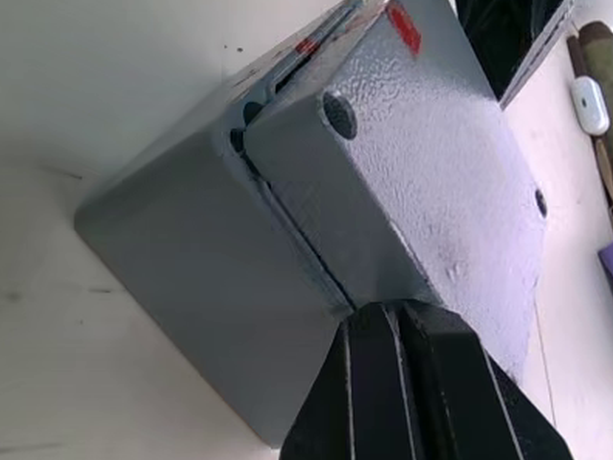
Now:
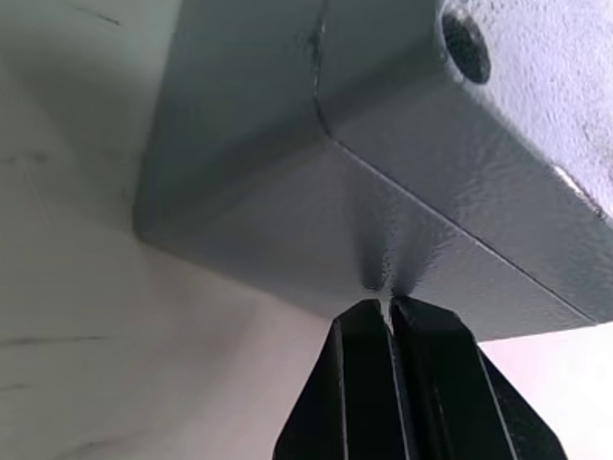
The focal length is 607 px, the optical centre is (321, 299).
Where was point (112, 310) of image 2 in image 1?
[69, 420]
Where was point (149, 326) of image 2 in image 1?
[99, 431]
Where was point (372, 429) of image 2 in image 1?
on the gripper
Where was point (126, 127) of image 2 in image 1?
[84, 264]
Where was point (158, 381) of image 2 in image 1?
out of view
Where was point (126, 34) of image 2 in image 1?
[87, 186]
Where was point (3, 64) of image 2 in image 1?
out of view
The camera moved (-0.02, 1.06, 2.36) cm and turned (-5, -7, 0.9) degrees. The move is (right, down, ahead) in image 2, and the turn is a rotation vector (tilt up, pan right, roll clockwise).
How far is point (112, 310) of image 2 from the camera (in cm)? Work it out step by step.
Same point in image 1: (69, 420)
Lens distortion: small
Without the rotation = (69, 420) rotated by (5, 7, -0.9) degrees = (156, 365)
Parallax in y = 365 - 310 = 55 px
Pixels from centre = 365 - 299 = 66 px
Depth = (focal length × move down - pixels from centre × move ahead) / parallax = (607 × 1.06 - 66 × 2.36) / 55 = (643.42 - 155.76) / 55 = 487.66 / 55 = 8.9 cm
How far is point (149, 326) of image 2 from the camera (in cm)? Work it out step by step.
Same point in image 1: (99, 431)
Lens distortion: small
Without the rotation = (99, 431) rotated by (5, 7, -0.9) degrees = (184, 375)
Parallax in y = 375 - 326 = 49 px
Pixels from centre = 375 - 299 = 76 px
Depth = (focal length × move down - pixels from centre × move ahead) / parallax = (607 × 1.06 - 76 × 2.36) / 49 = (643.42 - 179.36) / 49 = 464.06 / 49 = 9.5 cm
